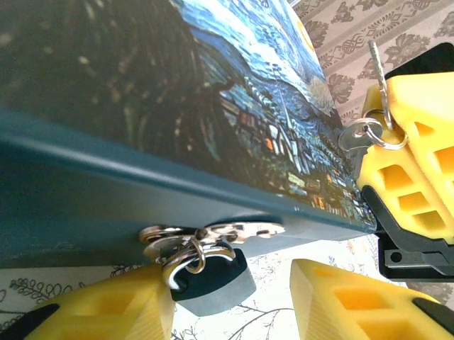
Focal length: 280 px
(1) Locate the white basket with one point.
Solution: This photo doesn't show any white basket.
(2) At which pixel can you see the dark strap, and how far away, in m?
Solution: I can't see the dark strap here.
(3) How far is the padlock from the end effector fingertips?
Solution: I'd put it at 0.017 m.
